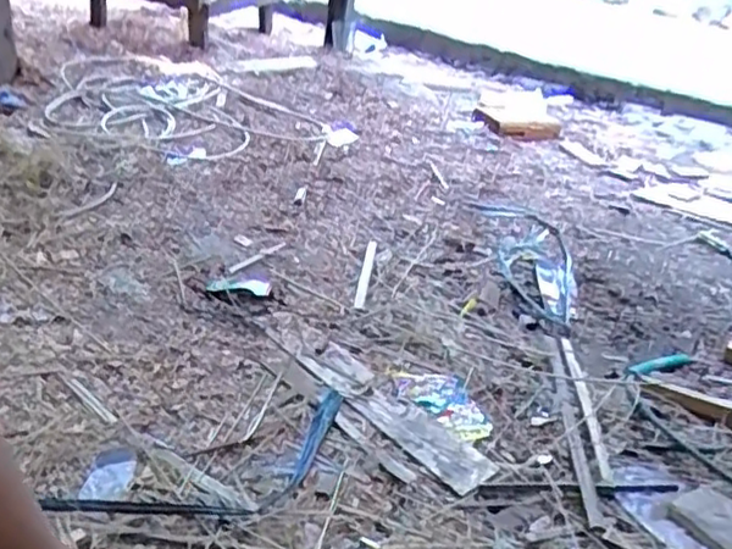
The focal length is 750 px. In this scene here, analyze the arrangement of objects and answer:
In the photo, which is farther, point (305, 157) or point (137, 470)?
point (305, 157)

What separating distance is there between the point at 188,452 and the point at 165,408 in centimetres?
7.5

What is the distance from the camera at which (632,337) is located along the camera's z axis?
1.205 metres

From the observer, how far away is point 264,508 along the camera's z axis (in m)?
0.763

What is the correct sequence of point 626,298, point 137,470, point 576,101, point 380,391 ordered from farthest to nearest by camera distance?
point 576,101 > point 626,298 > point 380,391 > point 137,470

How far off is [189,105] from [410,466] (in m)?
1.092

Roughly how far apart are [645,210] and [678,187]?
0.787 feet

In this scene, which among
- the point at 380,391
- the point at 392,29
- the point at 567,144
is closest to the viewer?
the point at 380,391

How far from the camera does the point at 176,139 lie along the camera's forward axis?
1499 millimetres

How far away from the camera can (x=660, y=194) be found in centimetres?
165.8

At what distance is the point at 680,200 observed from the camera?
1.625 metres

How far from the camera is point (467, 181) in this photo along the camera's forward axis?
149.8cm

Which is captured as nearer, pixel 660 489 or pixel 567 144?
pixel 660 489

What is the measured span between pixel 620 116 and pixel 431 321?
3.983 feet

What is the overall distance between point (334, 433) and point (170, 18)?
164.0 centimetres

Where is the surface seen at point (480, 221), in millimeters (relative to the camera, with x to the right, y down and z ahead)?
(210, -98, 1385)

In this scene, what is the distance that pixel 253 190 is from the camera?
1.361m

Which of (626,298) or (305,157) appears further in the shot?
(305,157)

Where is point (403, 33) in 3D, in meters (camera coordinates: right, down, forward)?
(0.115, -0.744, 2.326)

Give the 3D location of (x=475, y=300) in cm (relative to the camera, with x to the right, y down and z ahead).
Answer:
(16.9, 4.1, 116.8)

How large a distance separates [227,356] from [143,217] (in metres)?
0.362

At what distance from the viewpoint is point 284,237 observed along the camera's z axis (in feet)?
4.026

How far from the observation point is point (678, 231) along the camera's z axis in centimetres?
142.5
